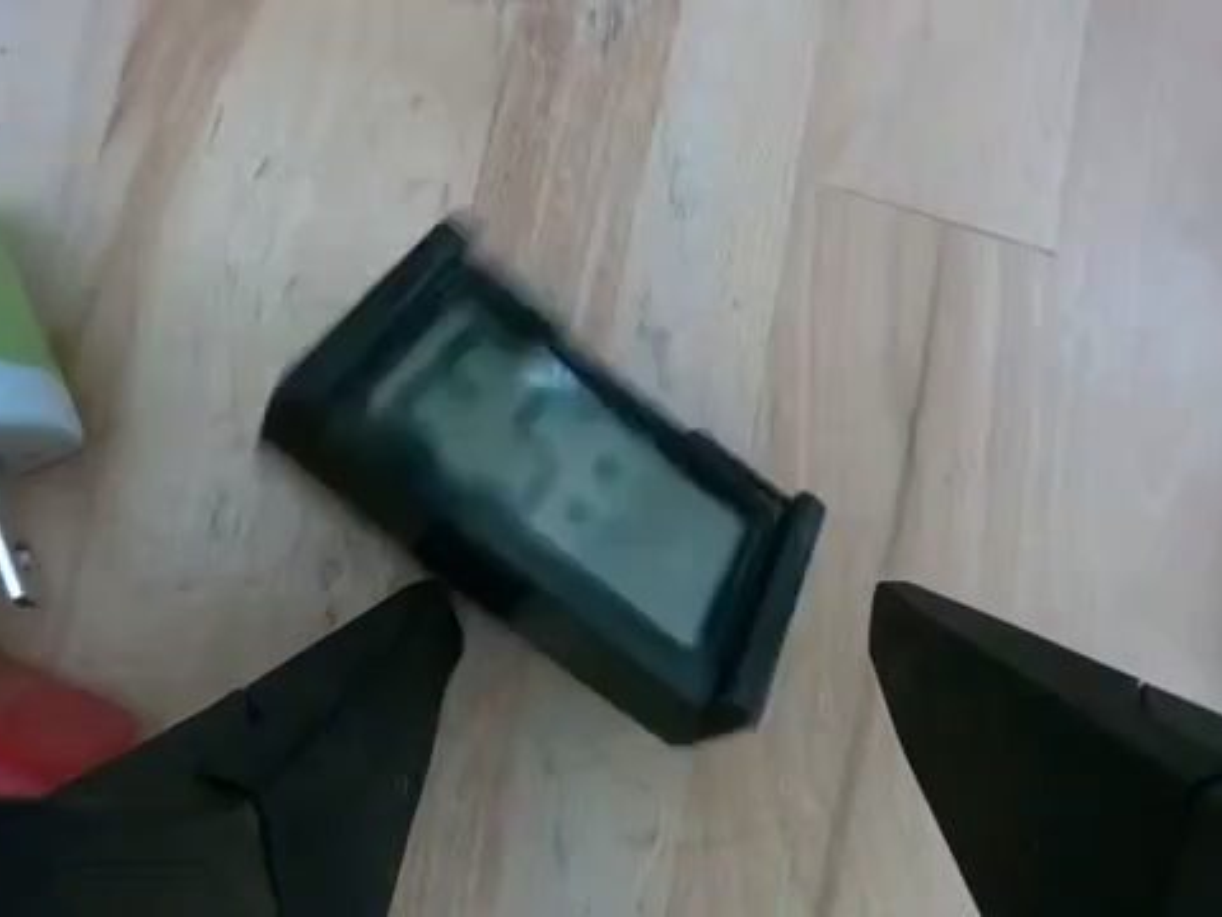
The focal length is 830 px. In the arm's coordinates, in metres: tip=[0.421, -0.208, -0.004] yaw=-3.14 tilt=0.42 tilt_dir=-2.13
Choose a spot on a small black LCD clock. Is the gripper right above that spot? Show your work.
Small black LCD clock: at (579, 508)
Spot straight below the gripper: (653, 612)
Gap right in the image ≈ -0.012 m
Gap up in the image ≈ 0.014 m
Image right, in the arm's axes = (cos(yaw), sin(yaw)) = (cos(-3.14), sin(-3.14)) = (-1.000, -0.002)
Image up, in the arm's axes = (-sin(yaw), cos(yaw)) = (0.002, -1.000)
Move = gap right × image right + gap up × image up = -0.012 × (-1.000, -0.002) + 0.014 × (0.002, -1.000) = (0.012, -0.014) m
Target = tip + move = (0.421, -0.208) + (0.012, -0.014) = (0.433, -0.222) m
Length of the move = √(0.012² + (-0.014)²) = 0.018 m
Lined up (within 0.02 m)? 0.018 < 0.02, so yes
